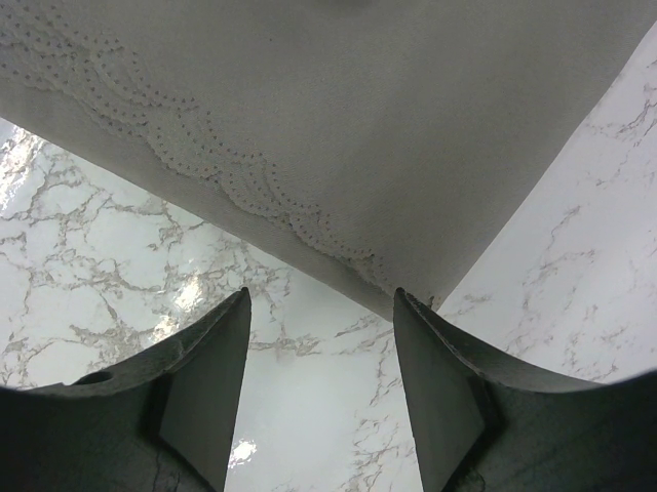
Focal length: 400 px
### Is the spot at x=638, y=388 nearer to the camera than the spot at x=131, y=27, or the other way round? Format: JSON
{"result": "spot at x=638, y=388"}

